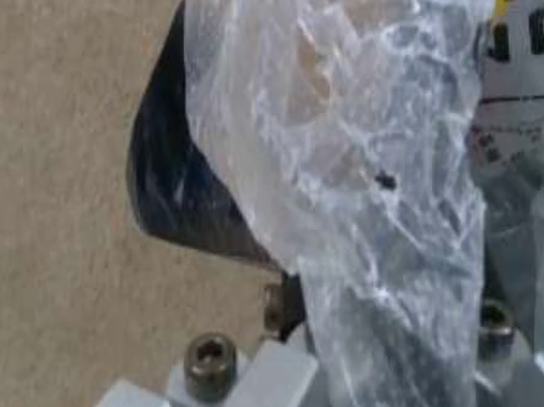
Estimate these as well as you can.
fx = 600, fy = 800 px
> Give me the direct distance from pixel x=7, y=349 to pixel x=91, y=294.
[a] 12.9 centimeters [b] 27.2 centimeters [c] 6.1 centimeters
[c]
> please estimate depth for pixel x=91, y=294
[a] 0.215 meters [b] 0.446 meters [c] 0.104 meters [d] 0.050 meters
[b]
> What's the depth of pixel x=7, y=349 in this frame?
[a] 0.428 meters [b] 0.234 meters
[a]
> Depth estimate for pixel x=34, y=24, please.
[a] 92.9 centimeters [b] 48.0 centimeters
[b]
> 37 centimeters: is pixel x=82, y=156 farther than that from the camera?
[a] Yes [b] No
[a]
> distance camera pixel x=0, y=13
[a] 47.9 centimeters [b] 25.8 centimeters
[a]
